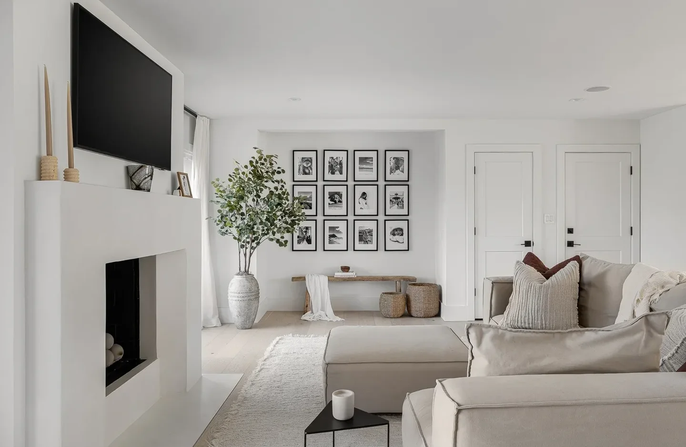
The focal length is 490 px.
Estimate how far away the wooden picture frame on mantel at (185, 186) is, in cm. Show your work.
Edges: (181, 171), (186, 197)
Physical size ≈ 18.5 cm
Size in the image = sqrt((186 - 181)^2 + (197 - 171)^2) = 26 px
Depth = focal length * physical size / size in the image = 490 * 18.5 / 26 = 348.7 cm
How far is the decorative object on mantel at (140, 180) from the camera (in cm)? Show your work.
Edges: (127, 174), (153, 174)
Physical size ≈ 14.7 cm
Size in the image = 153 - 127 = 26 px
Depth = focal length * physical size / size in the image = 490 * 14.7 / 26 = 277.0 cm
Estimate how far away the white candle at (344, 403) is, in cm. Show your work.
Edges: (342, 389), (342, 420)
Physical size ≈ 13.1 cm
Size in the image = 420 - 389 = 31 px
Depth = focal length * physical size / size in the image = 490 * 13.1 / 31 = 207.1 cm
